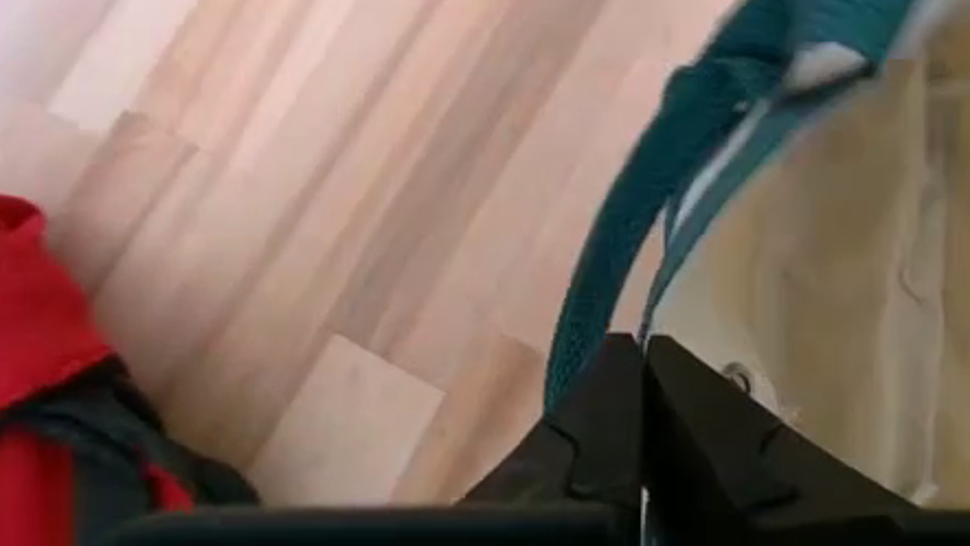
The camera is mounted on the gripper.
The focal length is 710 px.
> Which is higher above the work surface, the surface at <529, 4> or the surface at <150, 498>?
the surface at <150, 498>
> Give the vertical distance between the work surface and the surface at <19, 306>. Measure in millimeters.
47 millimetres
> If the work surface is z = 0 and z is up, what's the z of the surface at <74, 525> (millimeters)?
49 millimetres
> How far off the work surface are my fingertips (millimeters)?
124 millimetres
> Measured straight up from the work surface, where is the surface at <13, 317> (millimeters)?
49 millimetres
